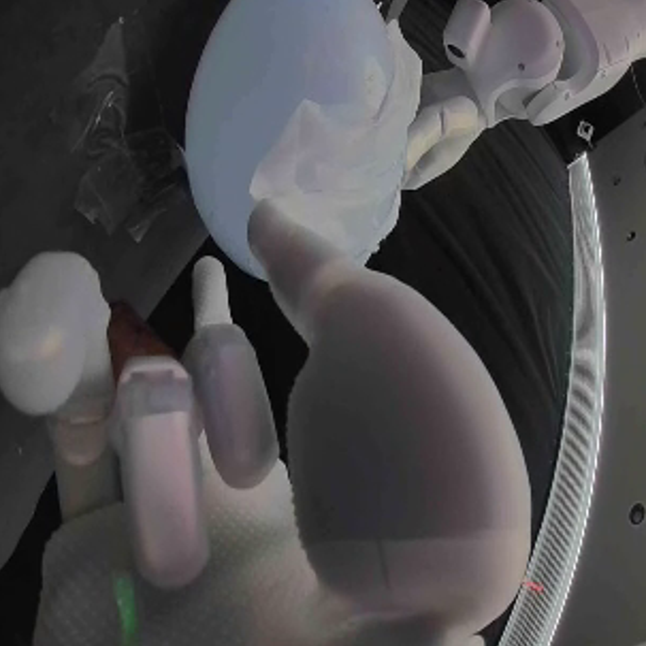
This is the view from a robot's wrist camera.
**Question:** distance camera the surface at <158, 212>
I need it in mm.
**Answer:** Roughly 224 millimeters.

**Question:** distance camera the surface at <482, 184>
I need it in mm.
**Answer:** Roughly 1249 millimeters.

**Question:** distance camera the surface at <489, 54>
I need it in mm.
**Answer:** Roughly 204 millimeters.

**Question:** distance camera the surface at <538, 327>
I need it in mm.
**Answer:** Roughly 1287 millimeters.

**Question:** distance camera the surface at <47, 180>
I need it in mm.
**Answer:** Roughly 101 millimeters.

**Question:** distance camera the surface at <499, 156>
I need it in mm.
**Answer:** Roughly 1399 millimeters.

